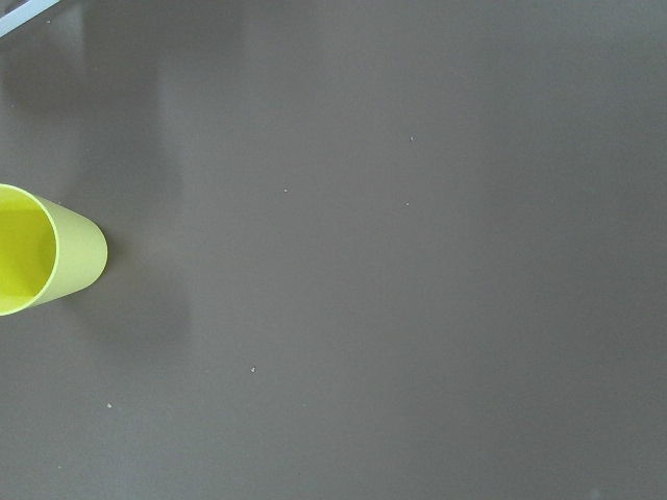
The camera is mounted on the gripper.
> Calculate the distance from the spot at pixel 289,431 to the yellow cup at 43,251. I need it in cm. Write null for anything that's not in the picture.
Looks like 22.3 cm.
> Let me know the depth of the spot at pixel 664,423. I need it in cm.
It's 35.1 cm away.
